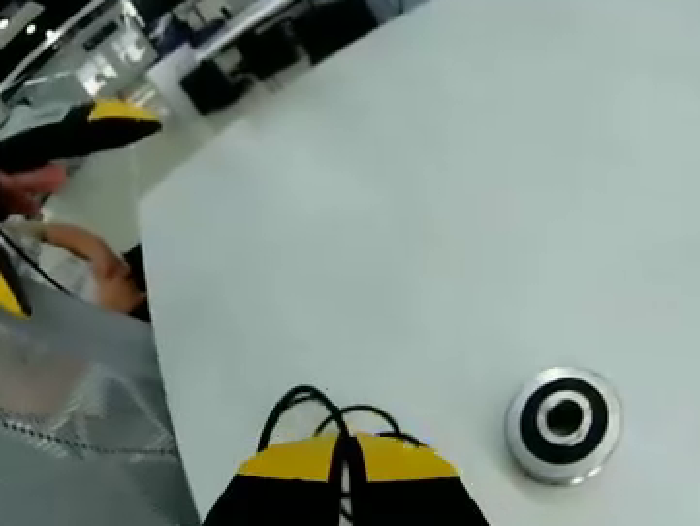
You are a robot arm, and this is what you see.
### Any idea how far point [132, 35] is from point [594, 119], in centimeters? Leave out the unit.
542.5

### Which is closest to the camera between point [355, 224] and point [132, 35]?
point [355, 224]

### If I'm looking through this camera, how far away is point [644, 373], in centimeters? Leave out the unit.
12.5

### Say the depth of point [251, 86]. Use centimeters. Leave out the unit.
354.9

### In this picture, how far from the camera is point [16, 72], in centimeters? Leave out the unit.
363.6

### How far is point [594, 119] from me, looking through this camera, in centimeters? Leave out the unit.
22.5

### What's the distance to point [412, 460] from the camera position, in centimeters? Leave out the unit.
8.8

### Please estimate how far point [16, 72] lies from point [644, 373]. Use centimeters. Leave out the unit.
627.1

